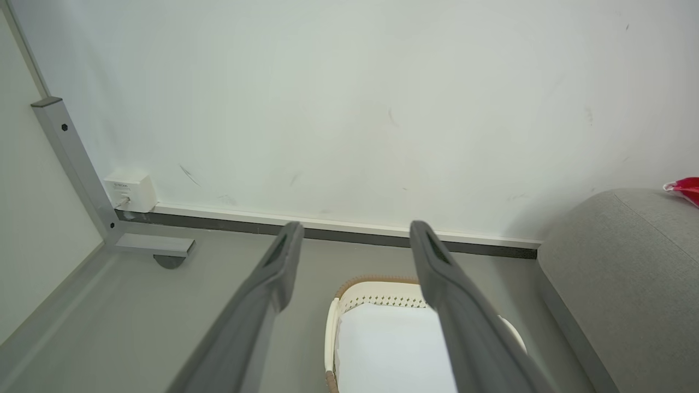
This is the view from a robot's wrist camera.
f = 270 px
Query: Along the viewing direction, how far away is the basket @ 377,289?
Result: 20.4 in.
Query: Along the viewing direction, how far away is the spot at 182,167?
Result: 25.9 in.
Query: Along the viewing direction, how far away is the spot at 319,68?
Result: 20.7 in.
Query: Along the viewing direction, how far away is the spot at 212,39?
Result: 19.5 in.
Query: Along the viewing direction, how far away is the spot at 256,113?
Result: 22.8 in.
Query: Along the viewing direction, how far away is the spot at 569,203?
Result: 27.8 in.
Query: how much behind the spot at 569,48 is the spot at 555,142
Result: 4.5 in.
